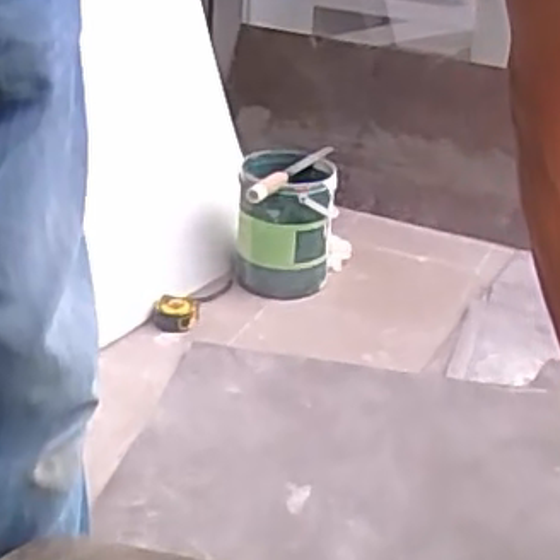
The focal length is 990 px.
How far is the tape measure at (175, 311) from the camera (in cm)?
152.4
